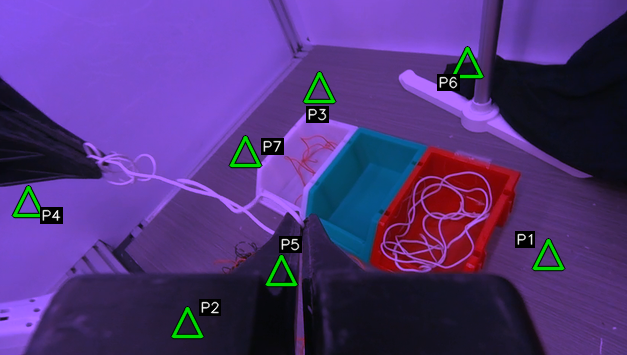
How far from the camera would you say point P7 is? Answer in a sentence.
Point P7 lies at roughly 73 cm from the camera.
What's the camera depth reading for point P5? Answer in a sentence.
The range from the camera to point P5 is 8 cm.
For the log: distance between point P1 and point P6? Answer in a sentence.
The real-world distance between point P1 and point P6 is approximately 40 cm.
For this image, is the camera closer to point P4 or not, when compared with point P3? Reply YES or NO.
YES
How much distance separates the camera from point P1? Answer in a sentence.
The photo places point P1 at a depth of 41 cm.
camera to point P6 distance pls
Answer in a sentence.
The distance between the lens and point P6 is 64 cm.
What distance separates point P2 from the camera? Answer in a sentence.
The z-distance from the camera to point P2 is 3 cm.
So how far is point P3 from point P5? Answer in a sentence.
A string stretched from point P3 to point P5 would measure 75 cm.
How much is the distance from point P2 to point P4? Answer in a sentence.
Measured point to point, point P2 and point P4 are 77 cm apart.
